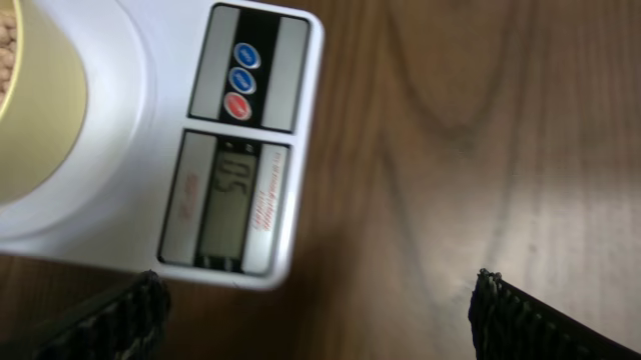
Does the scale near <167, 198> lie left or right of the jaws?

left

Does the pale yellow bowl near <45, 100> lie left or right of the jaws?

left

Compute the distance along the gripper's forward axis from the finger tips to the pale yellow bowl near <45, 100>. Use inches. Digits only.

2.0

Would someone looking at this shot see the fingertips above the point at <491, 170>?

no

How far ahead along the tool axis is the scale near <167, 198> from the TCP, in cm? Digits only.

6.9

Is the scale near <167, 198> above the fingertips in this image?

yes

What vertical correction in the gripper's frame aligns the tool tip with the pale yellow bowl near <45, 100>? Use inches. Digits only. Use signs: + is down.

-1.8

